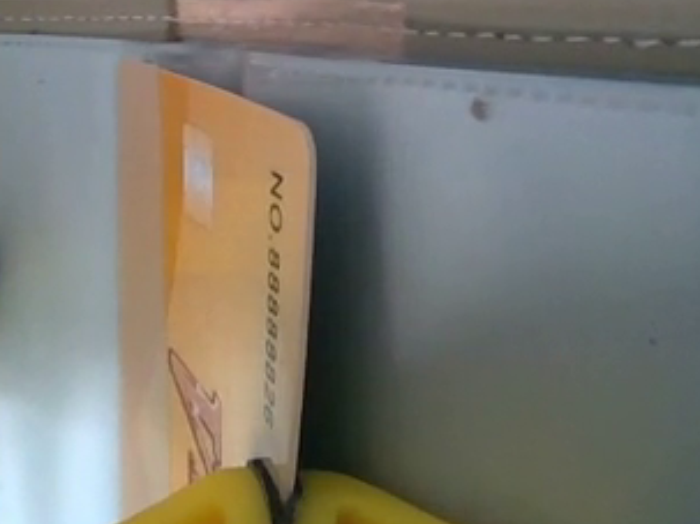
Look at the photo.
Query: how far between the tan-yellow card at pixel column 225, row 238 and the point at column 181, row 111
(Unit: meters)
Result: 0.017 m.
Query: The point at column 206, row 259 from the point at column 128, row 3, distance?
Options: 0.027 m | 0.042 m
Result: 0.042 m
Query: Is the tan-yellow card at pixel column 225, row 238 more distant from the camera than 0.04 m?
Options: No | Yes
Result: Yes
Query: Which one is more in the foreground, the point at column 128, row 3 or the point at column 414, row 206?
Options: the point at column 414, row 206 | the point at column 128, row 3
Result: the point at column 414, row 206
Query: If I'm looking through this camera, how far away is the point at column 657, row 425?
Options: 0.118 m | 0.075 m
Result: 0.075 m
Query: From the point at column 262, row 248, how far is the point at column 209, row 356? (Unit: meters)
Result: 0.020 m.
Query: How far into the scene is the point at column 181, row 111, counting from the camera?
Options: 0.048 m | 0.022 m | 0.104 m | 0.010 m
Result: 0.104 m
